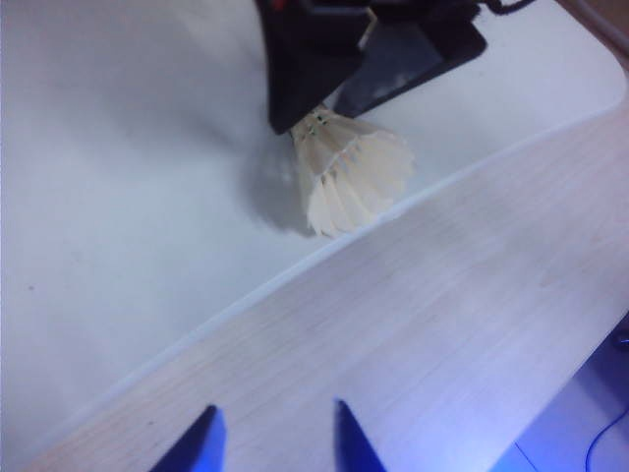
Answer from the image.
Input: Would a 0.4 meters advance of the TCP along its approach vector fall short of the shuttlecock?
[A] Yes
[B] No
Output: [B]
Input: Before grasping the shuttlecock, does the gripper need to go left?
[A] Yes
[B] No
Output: [B]
